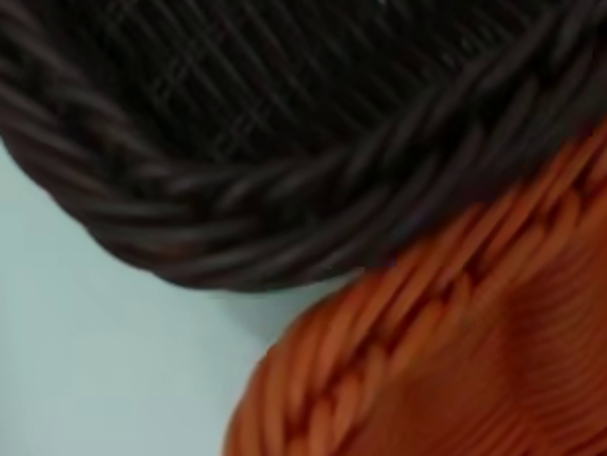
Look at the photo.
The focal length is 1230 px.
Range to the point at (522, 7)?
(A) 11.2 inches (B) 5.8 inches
A
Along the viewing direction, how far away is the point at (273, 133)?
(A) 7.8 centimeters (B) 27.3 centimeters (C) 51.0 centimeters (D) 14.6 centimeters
B
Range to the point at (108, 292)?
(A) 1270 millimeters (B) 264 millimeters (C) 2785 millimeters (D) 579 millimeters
B
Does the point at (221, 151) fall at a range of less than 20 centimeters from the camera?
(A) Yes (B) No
B
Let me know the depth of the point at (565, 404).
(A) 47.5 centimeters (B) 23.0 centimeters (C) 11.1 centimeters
B
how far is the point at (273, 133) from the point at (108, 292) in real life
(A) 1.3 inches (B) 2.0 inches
B
